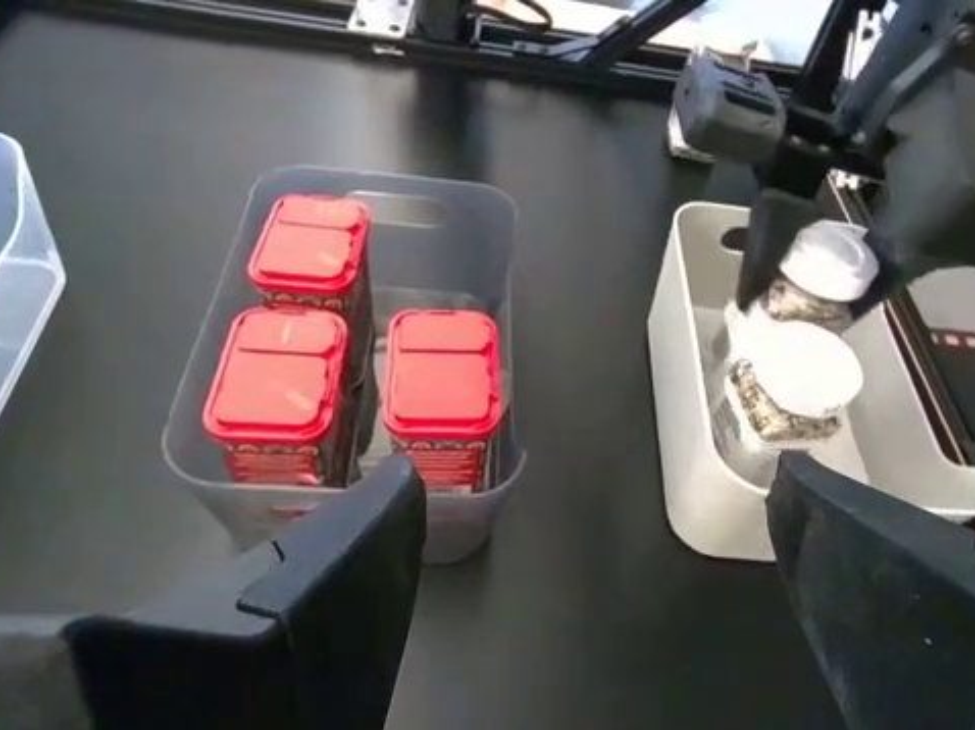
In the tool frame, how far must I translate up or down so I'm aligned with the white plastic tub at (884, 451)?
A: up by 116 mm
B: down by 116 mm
B
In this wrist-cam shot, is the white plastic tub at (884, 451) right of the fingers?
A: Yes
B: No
A
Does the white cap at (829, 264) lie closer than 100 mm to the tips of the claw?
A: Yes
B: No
B
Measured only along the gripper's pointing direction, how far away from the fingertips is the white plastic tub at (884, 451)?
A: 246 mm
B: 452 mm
A
